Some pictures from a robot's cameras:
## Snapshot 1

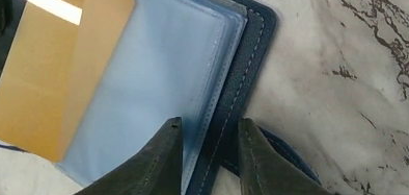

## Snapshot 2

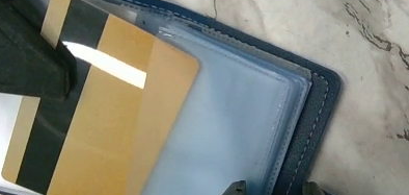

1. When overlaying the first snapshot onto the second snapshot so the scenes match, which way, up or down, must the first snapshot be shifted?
Down.
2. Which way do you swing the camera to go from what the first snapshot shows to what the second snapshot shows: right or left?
Left.
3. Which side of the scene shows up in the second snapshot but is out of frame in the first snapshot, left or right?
Left.
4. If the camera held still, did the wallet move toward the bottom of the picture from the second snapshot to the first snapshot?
No.
